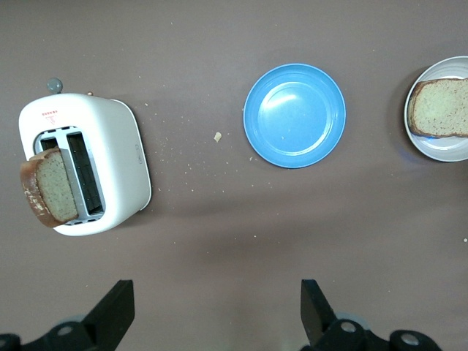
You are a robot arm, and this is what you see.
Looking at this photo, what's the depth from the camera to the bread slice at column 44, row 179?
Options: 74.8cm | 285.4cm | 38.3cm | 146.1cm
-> 38.3cm
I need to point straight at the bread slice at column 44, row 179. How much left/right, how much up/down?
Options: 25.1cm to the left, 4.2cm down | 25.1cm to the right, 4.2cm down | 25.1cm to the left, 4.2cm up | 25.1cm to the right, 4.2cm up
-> 25.1cm to the left, 4.2cm up
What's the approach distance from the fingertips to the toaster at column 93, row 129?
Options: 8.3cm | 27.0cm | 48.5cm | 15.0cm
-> 27.0cm
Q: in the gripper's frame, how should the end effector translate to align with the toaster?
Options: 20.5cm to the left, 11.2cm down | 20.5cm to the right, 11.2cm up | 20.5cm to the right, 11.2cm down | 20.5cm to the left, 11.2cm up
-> 20.5cm to the left, 11.2cm up
